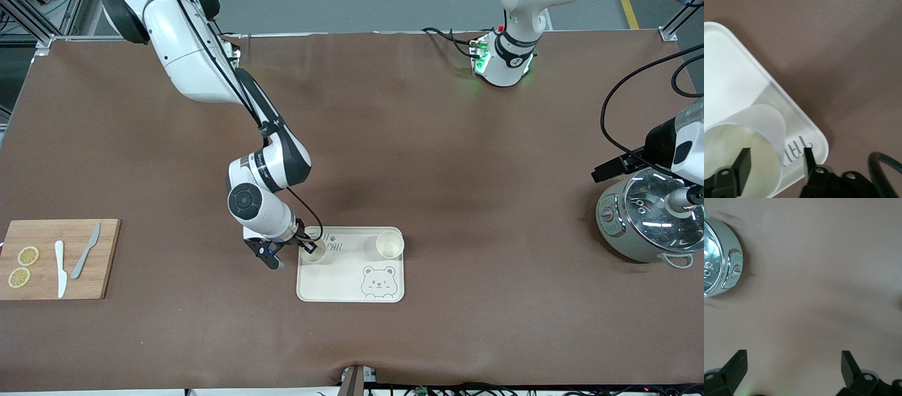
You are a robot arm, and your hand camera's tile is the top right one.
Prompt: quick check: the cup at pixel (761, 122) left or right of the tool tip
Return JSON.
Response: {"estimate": "left"}

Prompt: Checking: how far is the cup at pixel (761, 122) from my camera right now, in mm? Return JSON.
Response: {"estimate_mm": 154}

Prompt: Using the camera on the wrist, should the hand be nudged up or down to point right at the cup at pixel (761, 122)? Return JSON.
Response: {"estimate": "up"}

